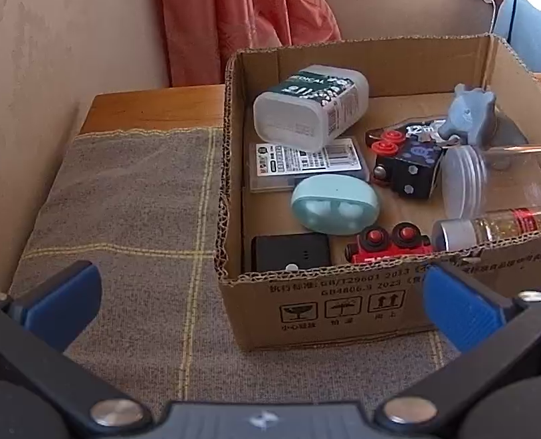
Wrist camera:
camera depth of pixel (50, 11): 0.42 meters
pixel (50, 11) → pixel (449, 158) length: 0.39 meters
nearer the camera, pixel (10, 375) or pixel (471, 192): pixel (10, 375)
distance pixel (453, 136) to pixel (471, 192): 0.08 meters
